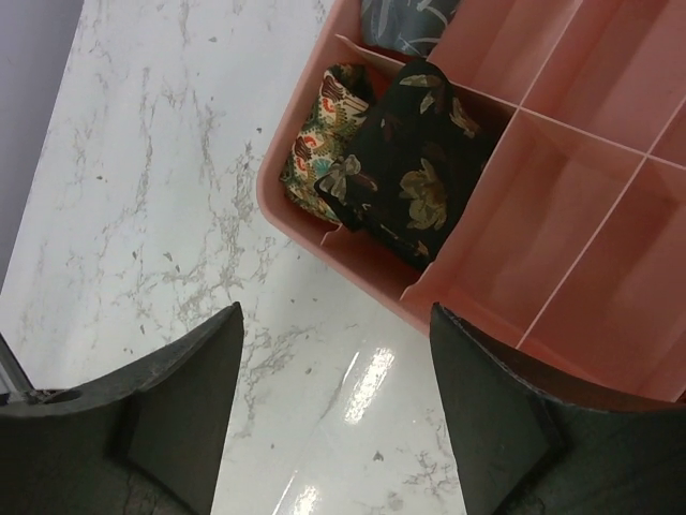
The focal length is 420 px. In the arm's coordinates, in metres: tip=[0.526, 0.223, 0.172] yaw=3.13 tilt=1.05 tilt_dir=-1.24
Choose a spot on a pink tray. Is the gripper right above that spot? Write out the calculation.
Pink tray: at (563, 258)
Going straight down, the gripper lands at: (411, 310)
Offset right in the picture ≈ 0.069 m
Offset up in the picture ≈ 0.030 m
Picture right, in the arm's axes = (cos(yaw), sin(yaw)) = (cos(3.13), sin(3.13)) = (-1.000, 0.012)
Picture up, in the arm's axes = (-sin(yaw), cos(yaw)) = (-0.012, -1.000)
Move = offset right × picture right + offset up × picture up = 0.069 × (-1.000, 0.012) + 0.030 × (-0.012, -1.000) = (-0.069, -0.029) m
Goal = tip + move = (0.526, 0.223) + (-0.069, -0.029) = (0.457, 0.194) m
Length of the move = √((-0.069)² + (-0.029)²) = 0.075 m
Lined up (within 0.02 m)? 0.075 ≥ 0.02, so no
